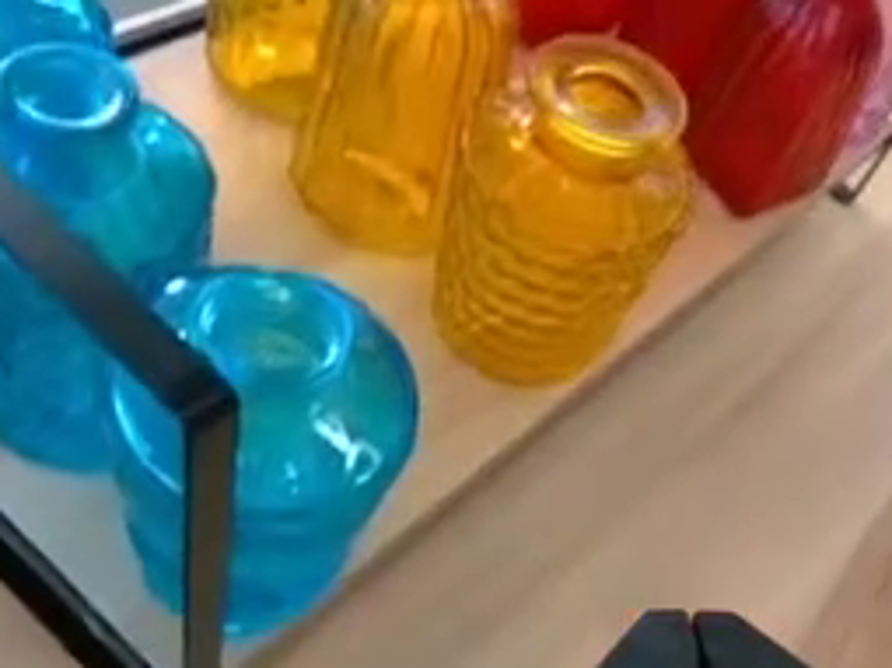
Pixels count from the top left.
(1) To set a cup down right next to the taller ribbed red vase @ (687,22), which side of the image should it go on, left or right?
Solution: right
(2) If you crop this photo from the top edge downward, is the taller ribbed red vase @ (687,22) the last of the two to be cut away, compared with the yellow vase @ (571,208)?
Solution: no
